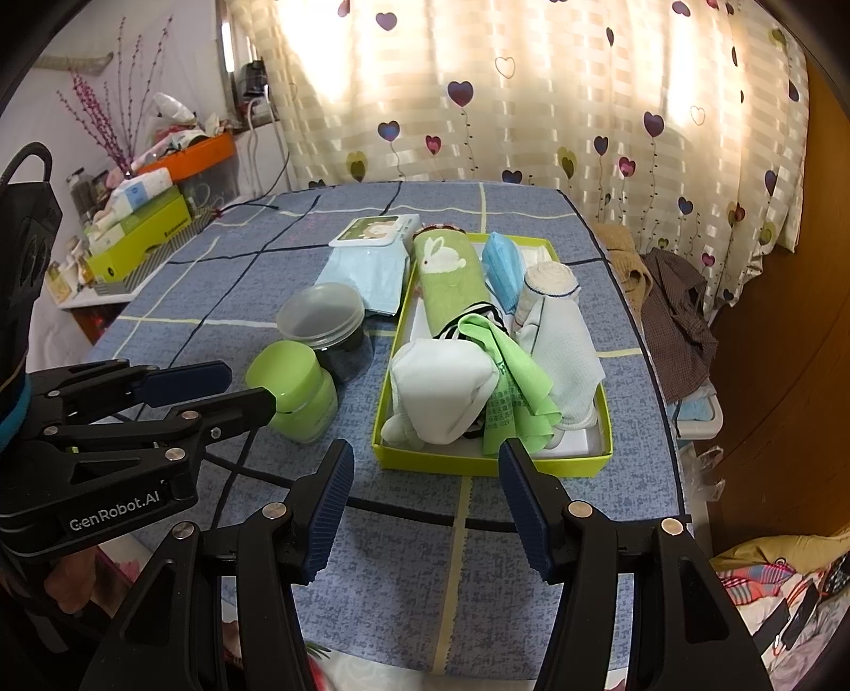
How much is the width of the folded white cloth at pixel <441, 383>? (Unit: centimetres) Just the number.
5.4
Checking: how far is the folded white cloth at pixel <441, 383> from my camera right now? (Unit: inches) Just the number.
6.8
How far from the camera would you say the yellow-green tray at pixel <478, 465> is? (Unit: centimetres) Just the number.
17.3
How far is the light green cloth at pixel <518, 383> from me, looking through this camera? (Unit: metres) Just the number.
0.174
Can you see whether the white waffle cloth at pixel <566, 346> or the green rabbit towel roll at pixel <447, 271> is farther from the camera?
green rabbit towel roll
